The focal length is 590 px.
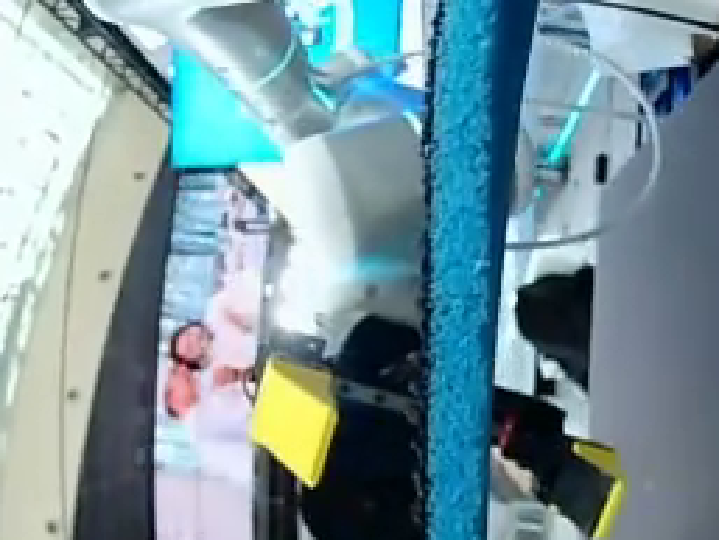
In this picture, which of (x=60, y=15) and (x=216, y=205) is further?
(x=216, y=205)

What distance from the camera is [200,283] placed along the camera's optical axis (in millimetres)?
6093

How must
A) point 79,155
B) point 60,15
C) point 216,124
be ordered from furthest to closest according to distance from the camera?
point 79,155 → point 60,15 → point 216,124

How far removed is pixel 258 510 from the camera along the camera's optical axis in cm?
550.0

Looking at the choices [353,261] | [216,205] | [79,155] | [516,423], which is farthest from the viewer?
[216,205]

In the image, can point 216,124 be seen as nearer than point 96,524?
Yes

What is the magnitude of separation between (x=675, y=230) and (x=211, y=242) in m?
5.888

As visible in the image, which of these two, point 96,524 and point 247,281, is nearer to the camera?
point 96,524

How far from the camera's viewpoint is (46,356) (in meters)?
4.991

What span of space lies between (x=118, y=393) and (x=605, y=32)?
5.258 metres

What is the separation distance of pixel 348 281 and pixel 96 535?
579.7cm

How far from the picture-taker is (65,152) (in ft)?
17.152

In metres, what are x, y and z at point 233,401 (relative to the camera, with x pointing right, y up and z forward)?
(-1.297, -1.279, 5.819)

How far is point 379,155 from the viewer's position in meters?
0.386

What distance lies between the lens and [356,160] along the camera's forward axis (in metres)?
0.385

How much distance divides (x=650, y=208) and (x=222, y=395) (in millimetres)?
5568

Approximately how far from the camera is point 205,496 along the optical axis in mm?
5565

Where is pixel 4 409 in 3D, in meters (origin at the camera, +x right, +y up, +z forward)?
(-3.270, -1.046, 4.576)

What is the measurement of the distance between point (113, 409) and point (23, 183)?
7.729ft

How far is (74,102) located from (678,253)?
227.28 inches

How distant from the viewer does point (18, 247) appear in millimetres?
4892

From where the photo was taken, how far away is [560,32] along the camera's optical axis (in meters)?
2.887

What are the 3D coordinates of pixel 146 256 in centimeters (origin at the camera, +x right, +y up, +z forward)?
(-222.4, 22.0, 594.6)
